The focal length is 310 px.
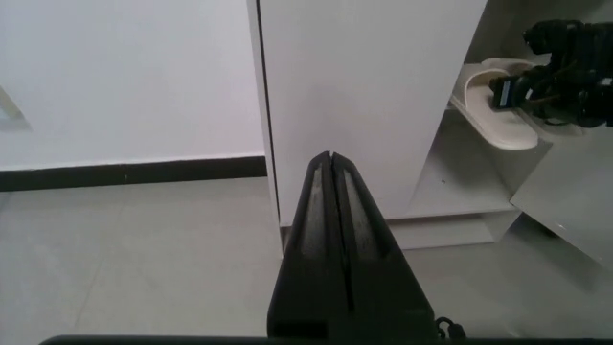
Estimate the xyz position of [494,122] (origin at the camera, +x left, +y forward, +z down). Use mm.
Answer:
(-249, 401, -70)

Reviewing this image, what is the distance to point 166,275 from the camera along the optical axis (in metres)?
0.613

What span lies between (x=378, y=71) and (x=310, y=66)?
0.076 metres

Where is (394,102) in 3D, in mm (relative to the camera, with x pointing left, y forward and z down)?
(-109, 373, -89)

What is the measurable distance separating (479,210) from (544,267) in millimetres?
241

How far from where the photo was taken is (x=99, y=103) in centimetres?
60.8

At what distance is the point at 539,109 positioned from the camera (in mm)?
374

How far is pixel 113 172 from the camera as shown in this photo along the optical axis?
715 mm

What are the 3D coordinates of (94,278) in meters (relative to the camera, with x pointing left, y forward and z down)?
(0.413, 0.608, 0.203)

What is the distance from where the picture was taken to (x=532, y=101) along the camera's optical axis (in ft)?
1.244

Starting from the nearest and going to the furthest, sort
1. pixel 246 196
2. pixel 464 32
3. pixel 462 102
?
pixel 464 32, pixel 462 102, pixel 246 196

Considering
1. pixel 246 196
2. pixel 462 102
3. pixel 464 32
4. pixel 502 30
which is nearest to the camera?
pixel 464 32

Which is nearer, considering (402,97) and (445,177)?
(402,97)

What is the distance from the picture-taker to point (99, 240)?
2.166 feet

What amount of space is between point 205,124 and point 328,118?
1.216 feet

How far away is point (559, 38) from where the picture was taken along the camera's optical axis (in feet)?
1.084

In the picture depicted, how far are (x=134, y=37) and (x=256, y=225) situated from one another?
16.62 inches

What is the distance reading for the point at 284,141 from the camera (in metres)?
0.398

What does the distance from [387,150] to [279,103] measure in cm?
16.8

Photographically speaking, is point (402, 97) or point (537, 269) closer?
point (402, 97)

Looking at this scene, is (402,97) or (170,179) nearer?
(402,97)

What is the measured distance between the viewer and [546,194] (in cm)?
50.2

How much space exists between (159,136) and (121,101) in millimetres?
101
